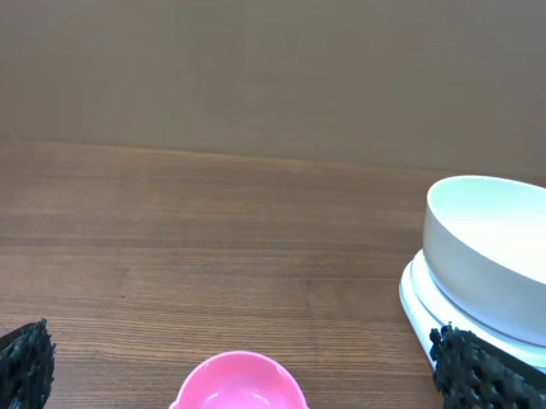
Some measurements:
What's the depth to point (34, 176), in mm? 489
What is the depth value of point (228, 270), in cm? 38.5
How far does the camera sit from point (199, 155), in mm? 606
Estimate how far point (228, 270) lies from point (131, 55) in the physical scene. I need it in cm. 34.3
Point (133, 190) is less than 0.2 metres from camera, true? No.
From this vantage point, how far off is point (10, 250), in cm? 36.9
